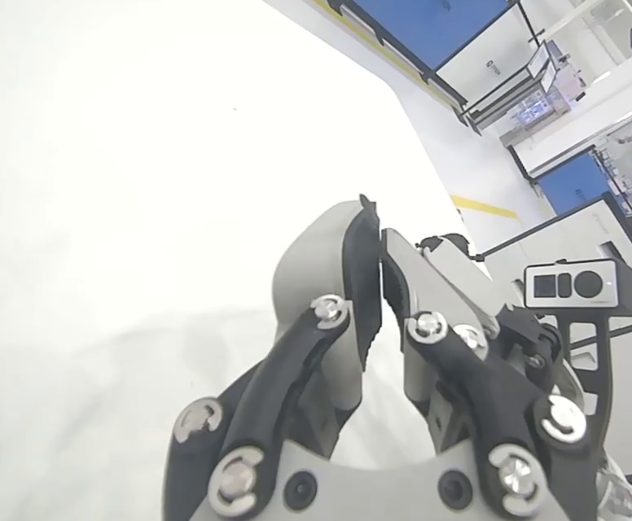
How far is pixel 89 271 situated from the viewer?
0.688ft

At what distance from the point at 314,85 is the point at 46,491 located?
43.8 cm

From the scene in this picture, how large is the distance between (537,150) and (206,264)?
184.49 inches

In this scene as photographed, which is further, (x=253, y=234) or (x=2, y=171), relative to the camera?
(x=253, y=234)

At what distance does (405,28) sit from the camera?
255.2 cm

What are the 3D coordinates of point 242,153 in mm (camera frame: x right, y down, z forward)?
(-61, -92, 321)

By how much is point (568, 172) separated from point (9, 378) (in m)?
5.025

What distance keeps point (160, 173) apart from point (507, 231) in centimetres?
309.4

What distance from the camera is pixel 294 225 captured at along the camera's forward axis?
0.324 metres

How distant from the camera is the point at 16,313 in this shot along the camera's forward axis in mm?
185

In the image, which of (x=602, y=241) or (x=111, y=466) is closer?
(x=111, y=466)

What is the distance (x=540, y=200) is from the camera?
13.680 ft

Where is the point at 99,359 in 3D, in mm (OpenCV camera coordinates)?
(-99, 45, 197)

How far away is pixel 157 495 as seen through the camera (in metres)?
0.186

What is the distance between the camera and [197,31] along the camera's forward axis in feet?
1.137

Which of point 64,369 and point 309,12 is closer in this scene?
point 64,369

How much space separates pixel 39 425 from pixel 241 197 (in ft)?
0.585

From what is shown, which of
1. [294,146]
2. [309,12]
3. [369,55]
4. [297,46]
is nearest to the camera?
[294,146]

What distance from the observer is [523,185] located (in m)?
4.051

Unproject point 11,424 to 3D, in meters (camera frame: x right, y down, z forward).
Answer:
(-0.116, 0.062, 0.169)

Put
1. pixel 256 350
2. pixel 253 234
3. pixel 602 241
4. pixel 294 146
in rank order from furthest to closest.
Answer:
pixel 602 241 → pixel 294 146 → pixel 253 234 → pixel 256 350

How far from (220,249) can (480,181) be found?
311.0cm

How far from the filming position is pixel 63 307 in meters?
0.197
